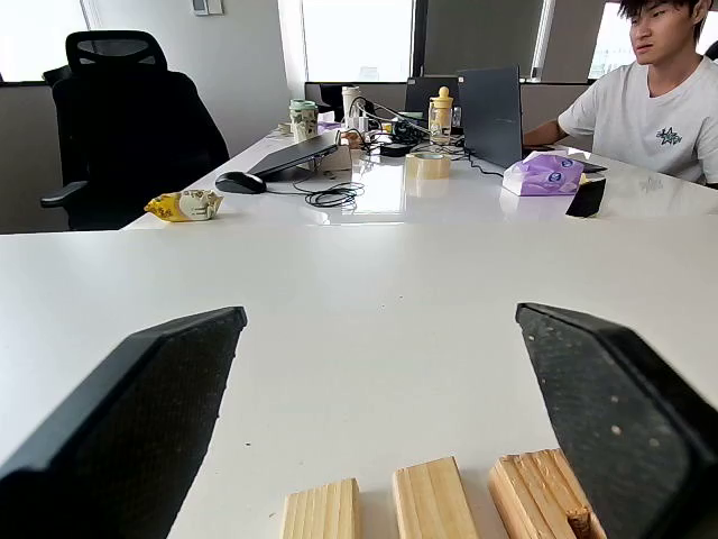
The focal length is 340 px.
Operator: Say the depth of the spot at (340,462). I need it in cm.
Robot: 21.2 cm
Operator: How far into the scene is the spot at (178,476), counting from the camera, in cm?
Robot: 6.9 cm
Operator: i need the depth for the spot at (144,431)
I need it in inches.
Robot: 2.4 in
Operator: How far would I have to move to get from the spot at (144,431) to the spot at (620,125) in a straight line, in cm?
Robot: 130.1 cm
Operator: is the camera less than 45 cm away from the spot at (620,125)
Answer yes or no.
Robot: no
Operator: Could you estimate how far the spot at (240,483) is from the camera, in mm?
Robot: 200 mm
